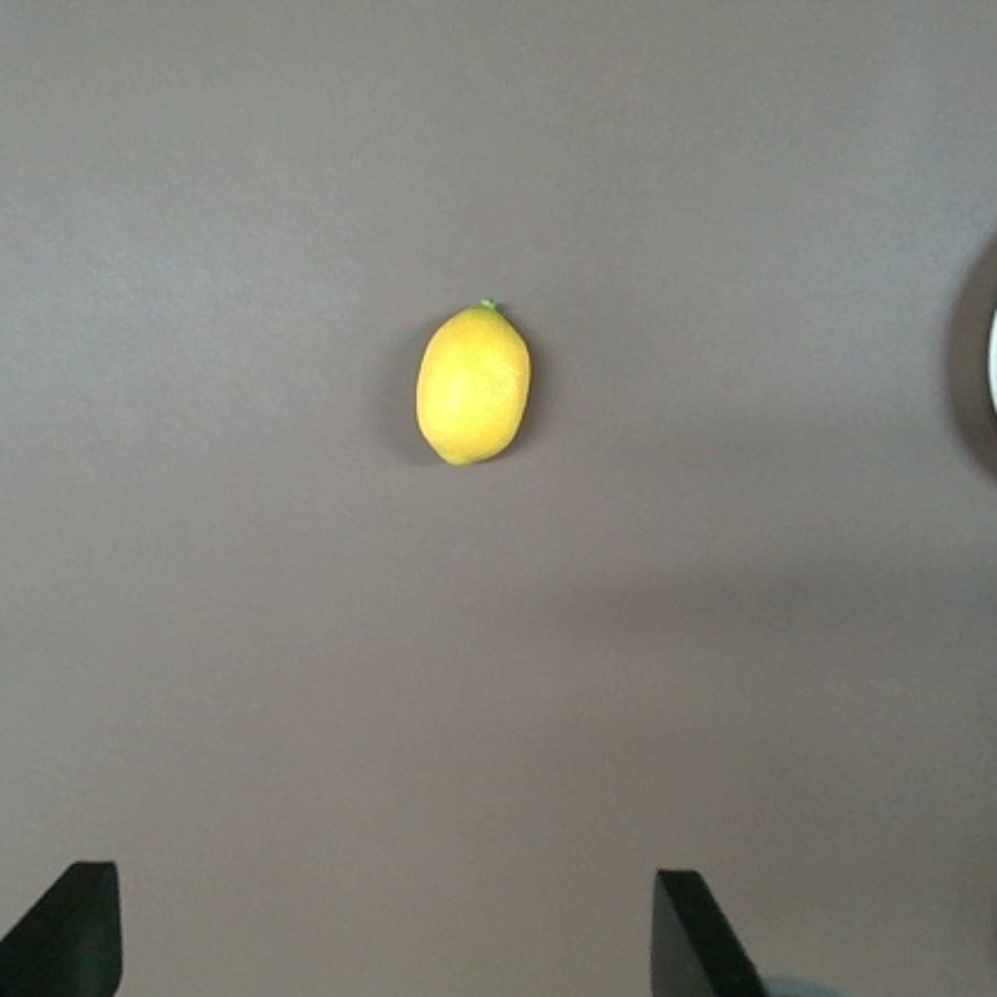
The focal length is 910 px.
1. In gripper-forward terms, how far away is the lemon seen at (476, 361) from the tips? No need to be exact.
Close to 34cm.
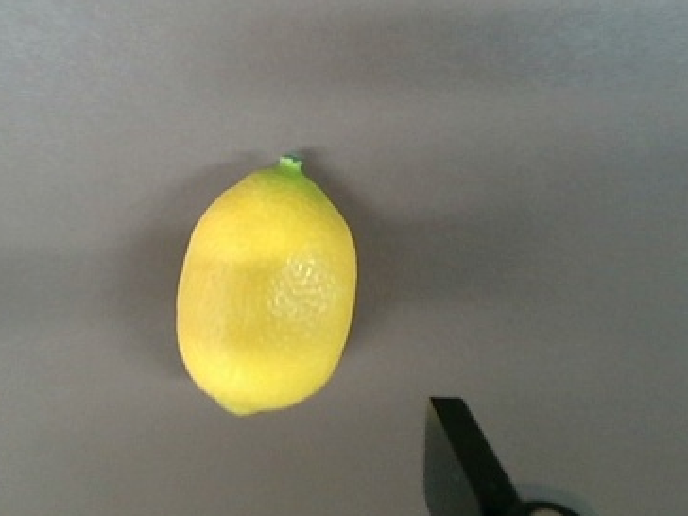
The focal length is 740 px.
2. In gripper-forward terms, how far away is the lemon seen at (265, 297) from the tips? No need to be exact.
Close to 8cm.
